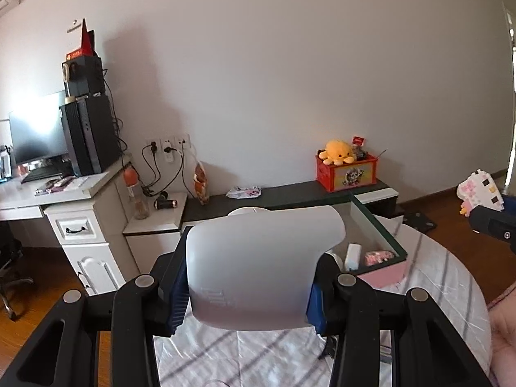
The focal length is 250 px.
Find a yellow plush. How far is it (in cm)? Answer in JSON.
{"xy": [338, 151], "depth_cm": 128.7}
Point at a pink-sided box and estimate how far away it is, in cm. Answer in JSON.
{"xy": [365, 231], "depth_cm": 46.1}
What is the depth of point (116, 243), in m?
1.025
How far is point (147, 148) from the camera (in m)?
1.369
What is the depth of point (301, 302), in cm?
7.8
